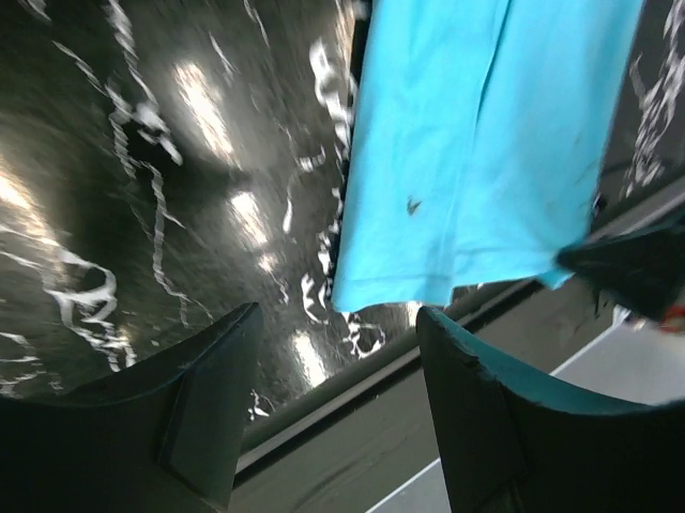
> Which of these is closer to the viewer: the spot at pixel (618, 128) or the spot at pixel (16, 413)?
The spot at pixel (16, 413).
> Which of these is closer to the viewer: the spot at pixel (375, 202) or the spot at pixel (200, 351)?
The spot at pixel (200, 351).
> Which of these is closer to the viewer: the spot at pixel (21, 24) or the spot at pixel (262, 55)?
The spot at pixel (21, 24).
